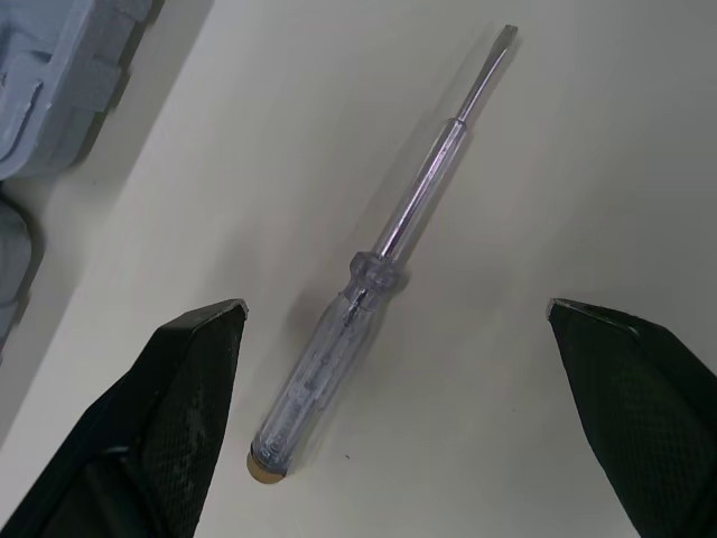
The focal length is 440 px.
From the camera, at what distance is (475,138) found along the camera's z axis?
10.7 cm

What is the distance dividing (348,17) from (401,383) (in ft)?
0.315

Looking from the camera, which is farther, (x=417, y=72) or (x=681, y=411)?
(x=417, y=72)

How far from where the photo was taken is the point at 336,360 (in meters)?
0.113

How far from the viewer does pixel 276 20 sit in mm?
112

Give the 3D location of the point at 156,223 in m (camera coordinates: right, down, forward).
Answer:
(-0.060, -0.013, 0.126)

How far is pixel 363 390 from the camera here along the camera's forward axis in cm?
12.2

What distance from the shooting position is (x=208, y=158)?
0.121 meters

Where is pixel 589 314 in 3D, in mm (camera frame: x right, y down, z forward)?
(44, 9, 85)

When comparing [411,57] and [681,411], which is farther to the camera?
[411,57]

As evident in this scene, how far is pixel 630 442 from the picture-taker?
0.072 meters

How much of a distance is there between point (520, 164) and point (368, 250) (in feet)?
0.140

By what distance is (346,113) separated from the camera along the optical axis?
0.112 meters

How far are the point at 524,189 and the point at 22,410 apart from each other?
0.563 ft

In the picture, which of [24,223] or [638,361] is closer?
[638,361]

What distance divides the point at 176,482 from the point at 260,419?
6.4 centimetres

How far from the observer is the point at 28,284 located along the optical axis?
13.5 centimetres

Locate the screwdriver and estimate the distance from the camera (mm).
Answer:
(371, 281), 109 mm
